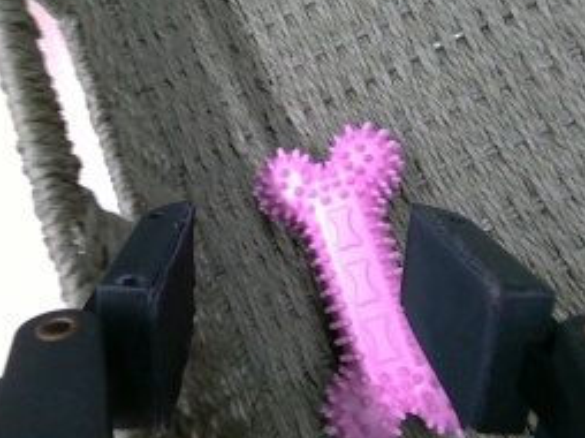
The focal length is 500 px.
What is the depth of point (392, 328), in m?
0.17
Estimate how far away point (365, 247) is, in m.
0.18
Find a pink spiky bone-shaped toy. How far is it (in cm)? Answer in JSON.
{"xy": [323, 197], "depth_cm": 18.5}
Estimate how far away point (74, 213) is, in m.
0.12
